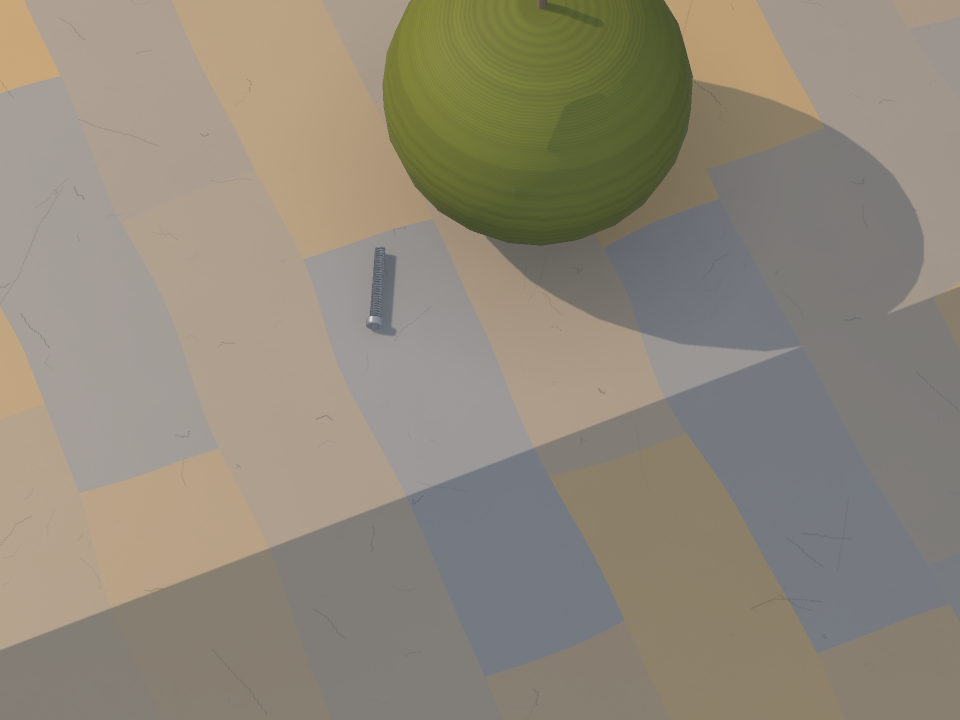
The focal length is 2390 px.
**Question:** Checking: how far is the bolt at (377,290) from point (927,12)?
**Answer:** Roughly 0.186 metres

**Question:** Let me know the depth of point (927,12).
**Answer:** Roughly 0.700 metres

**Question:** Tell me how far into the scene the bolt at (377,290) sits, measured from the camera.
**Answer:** Roughly 0.650 metres

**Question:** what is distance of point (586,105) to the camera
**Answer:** Roughly 0.601 metres

